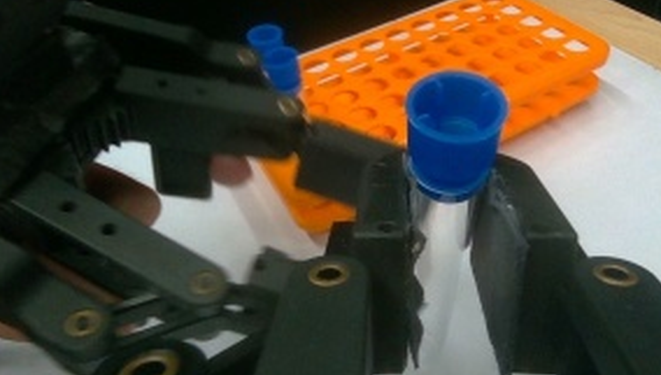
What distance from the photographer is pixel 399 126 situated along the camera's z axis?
0.296 m

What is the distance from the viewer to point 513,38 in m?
0.342

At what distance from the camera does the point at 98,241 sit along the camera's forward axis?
11.0cm

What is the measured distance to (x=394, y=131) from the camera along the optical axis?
11.61 inches

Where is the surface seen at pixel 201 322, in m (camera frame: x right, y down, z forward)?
(-0.027, 0.029, 0.114)

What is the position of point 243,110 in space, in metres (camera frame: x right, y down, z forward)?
(-0.024, -0.022, 0.147)

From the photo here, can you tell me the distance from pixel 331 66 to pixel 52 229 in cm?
26.2

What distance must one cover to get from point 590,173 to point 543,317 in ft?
0.894

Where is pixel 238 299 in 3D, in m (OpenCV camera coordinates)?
(-0.020, 0.024, 0.114)

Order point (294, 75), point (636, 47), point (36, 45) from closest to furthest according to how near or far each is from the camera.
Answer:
point (36, 45) < point (294, 75) < point (636, 47)

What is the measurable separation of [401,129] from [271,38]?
95 mm

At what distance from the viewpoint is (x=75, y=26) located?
0.151m

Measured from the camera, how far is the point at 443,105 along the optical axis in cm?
7.9

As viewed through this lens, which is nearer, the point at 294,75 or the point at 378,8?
the point at 294,75

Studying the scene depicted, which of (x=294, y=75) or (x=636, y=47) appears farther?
(x=636, y=47)

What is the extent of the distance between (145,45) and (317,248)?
0.575 ft

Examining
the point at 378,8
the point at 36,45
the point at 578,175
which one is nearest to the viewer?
the point at 36,45

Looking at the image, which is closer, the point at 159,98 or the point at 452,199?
the point at 452,199

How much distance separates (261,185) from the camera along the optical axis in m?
0.349

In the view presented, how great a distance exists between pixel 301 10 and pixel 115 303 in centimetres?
103.2

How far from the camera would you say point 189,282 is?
0.368ft

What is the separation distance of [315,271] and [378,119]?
241 millimetres

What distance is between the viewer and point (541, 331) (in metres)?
0.073
